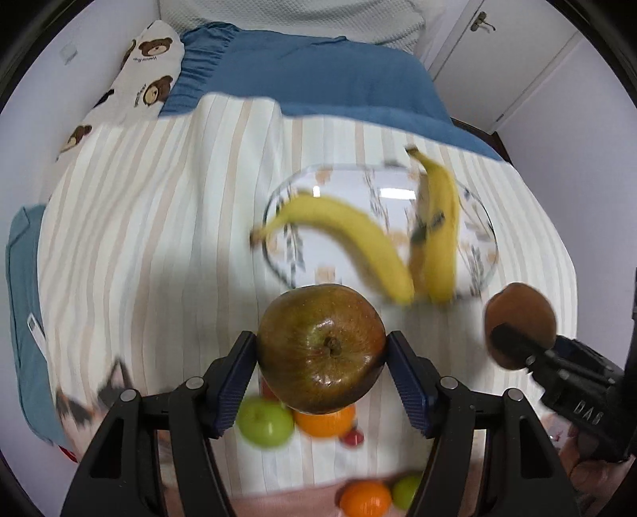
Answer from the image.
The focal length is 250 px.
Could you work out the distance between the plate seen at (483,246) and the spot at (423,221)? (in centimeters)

9.1

